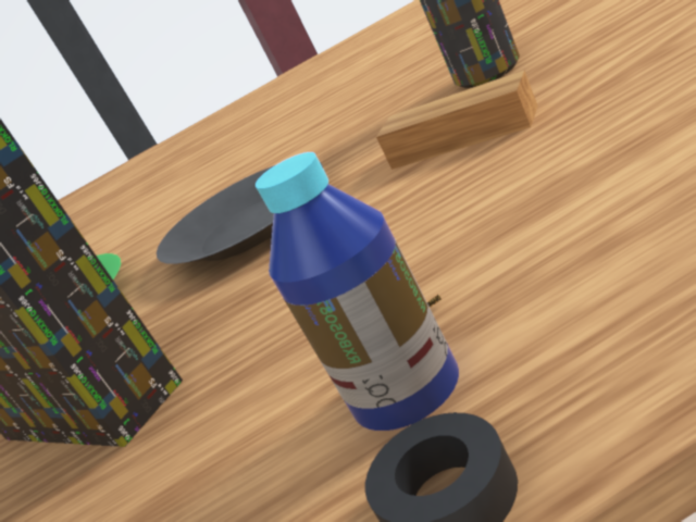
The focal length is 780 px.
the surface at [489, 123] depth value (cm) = 62
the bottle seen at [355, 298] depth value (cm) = 34
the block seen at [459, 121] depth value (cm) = 63
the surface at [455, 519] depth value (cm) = 29
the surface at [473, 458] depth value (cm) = 30
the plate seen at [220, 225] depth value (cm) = 75
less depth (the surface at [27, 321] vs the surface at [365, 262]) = surface at [365, 262]
